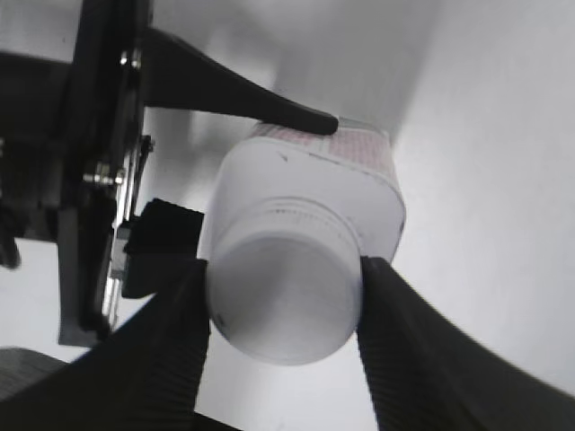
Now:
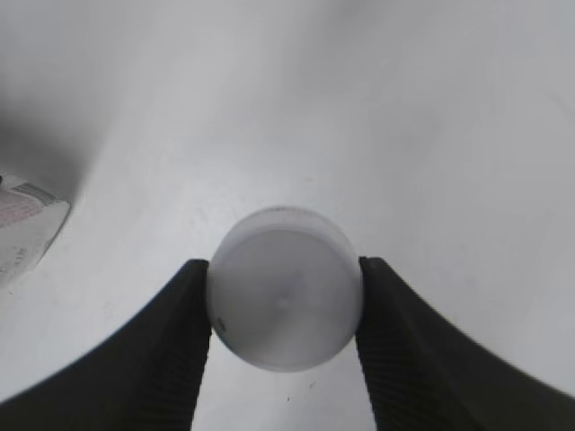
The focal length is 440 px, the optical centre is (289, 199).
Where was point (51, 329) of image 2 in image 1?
hidden
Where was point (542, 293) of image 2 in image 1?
out of view
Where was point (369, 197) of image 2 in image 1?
out of view
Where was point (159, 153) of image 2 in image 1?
[511, 46]
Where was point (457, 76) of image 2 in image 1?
out of view
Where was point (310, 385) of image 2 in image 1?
out of view
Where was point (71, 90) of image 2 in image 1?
out of view
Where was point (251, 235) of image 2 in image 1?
moved
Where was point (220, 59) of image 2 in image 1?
out of view
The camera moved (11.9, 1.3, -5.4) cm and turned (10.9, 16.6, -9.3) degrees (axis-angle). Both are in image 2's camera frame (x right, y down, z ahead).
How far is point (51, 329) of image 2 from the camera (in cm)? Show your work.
Match in image 1: hidden, so can't triangulate
Depth ~ 28.4 cm
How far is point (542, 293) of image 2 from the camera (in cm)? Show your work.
Match in image 1: out of view, so can't triangulate
Depth ~ 29.9 cm
